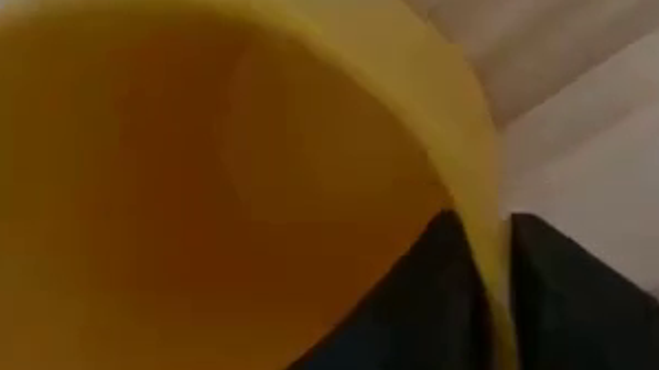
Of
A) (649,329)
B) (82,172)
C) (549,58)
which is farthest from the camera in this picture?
(549,58)

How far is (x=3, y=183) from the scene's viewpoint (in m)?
0.128

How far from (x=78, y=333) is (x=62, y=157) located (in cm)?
3.2

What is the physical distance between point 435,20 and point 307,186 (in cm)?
5.2

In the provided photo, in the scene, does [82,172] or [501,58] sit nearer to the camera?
[82,172]

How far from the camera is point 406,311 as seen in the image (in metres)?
0.074

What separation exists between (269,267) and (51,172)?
61 millimetres

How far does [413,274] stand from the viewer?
0.275ft

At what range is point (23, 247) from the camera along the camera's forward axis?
0.436 feet

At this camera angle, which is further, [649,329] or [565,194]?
[565,194]

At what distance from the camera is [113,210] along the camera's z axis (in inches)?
6.02

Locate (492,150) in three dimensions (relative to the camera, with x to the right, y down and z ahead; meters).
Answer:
(0.041, -0.009, 0.177)

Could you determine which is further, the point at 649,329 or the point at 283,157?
the point at 283,157

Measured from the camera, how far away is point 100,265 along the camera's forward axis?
0.485 feet

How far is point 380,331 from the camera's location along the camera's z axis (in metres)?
0.070

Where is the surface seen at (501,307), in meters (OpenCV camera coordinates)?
(0.022, 0.015, 0.088)

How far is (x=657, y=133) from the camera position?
163 millimetres

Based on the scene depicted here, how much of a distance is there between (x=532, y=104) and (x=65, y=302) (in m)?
0.110

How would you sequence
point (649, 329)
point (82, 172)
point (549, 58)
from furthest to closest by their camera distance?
1. point (549, 58)
2. point (82, 172)
3. point (649, 329)

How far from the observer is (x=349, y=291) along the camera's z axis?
0.599ft

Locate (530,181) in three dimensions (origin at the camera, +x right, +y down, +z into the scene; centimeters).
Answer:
(5.1, -0.1, 17.6)

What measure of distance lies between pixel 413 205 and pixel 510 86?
0.125ft

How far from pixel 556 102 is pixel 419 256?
95 millimetres
